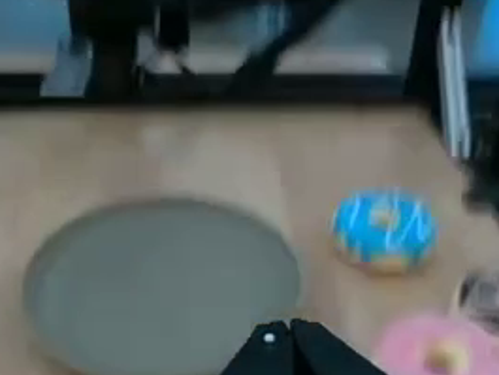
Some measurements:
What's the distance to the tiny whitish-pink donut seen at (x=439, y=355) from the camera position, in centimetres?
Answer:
38.5 cm
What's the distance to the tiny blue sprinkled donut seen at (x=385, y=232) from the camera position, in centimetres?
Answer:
47.7 cm
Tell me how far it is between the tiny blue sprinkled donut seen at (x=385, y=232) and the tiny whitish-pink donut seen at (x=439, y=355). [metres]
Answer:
0.121 m
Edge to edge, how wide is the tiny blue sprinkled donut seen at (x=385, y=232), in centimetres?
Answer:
8.2 cm
